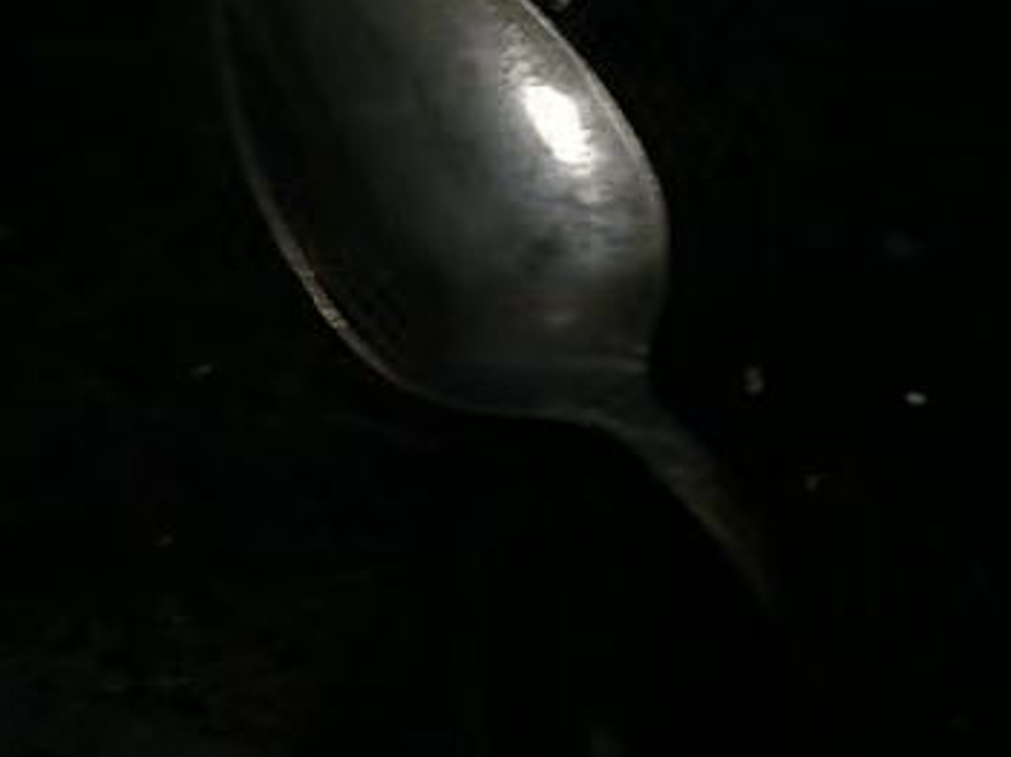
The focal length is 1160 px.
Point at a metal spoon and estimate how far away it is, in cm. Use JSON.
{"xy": [459, 194], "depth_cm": 11.3}
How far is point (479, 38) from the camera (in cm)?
11.7
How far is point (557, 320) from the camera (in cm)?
11.2
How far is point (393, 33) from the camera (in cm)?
11.7
